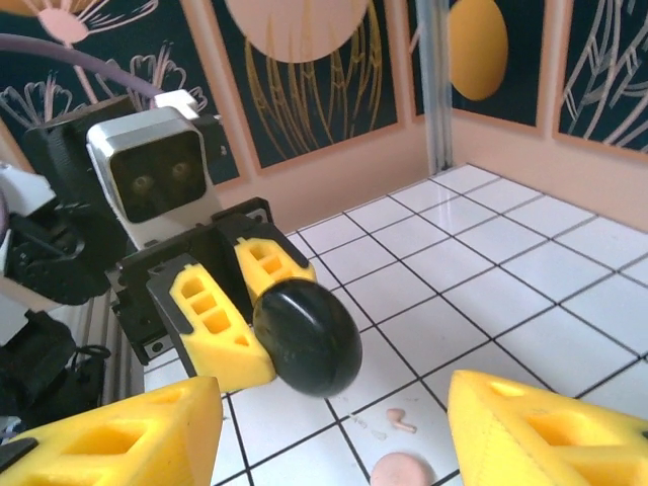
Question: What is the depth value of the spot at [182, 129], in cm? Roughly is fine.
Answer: The depth is 17 cm.

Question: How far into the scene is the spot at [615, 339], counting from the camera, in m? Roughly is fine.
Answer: Approximately 0.43 m.

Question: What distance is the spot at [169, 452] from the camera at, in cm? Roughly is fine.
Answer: 7 cm from the camera.

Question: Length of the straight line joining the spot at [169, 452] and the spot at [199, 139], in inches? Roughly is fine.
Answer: roughly 6 in

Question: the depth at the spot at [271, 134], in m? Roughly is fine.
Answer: Looks like 0.75 m.

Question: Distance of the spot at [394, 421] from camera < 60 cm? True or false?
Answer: true

